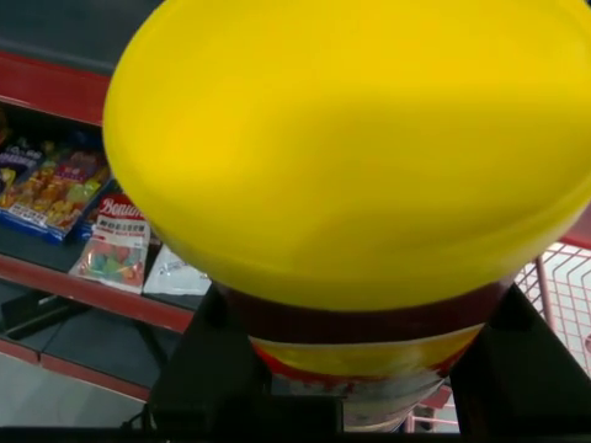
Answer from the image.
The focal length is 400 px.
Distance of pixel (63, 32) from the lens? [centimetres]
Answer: Estimated at 36.2 centimetres.
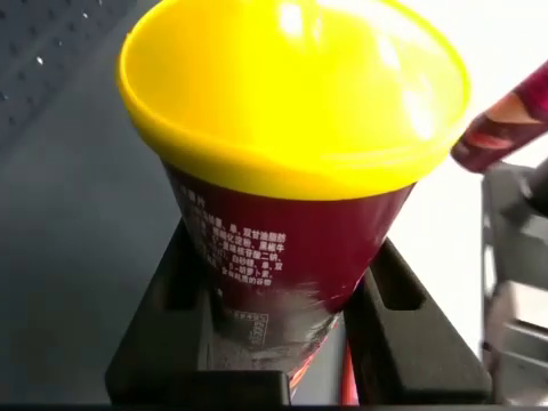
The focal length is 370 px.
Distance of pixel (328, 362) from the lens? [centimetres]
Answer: Estimated at 24.8 centimetres.
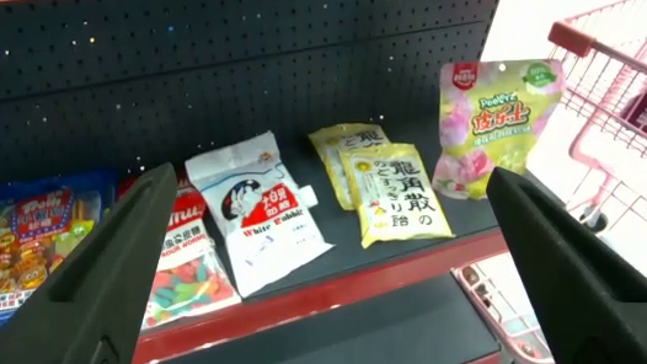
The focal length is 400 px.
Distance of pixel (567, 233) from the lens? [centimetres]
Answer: Estimated at 10.3 centimetres.
